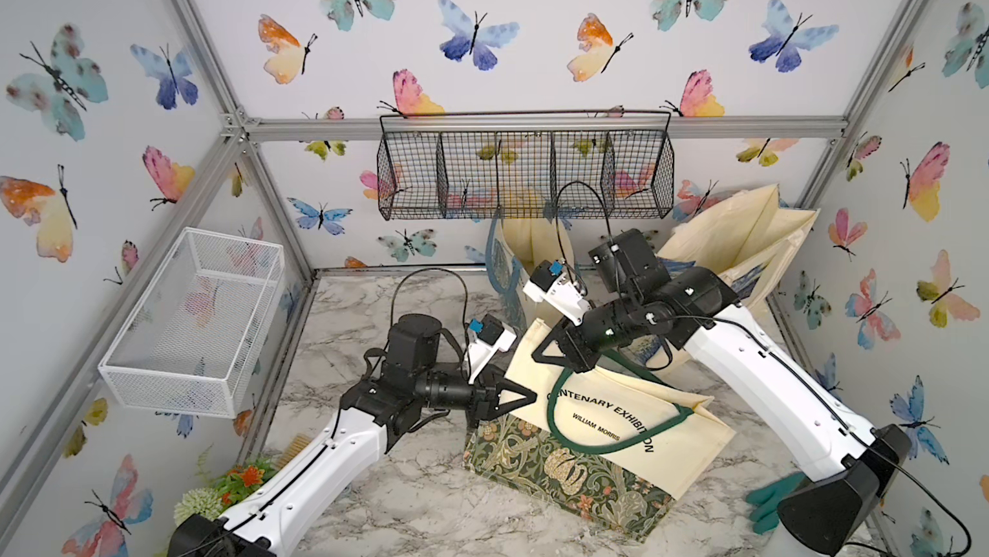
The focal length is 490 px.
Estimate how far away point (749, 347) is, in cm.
48.8
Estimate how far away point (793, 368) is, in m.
0.48
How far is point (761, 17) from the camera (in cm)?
83.4
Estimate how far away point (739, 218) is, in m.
1.00
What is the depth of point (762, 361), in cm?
48.2
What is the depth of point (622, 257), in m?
0.56
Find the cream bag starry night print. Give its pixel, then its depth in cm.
(751, 229), 107.2 cm
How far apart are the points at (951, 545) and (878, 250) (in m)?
0.53
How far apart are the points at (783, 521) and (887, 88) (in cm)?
81.9
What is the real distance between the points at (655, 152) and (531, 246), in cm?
35.6
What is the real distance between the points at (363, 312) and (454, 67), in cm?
57.7
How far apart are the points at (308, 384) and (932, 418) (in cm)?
114.1
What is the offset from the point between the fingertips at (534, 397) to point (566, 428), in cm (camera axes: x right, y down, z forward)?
5.0, 5.3, 3.1
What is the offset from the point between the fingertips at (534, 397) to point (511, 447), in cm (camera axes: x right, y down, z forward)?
-3.4, 7.5, 0.6
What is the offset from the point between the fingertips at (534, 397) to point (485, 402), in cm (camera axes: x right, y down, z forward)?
-6.9, -0.4, -6.6
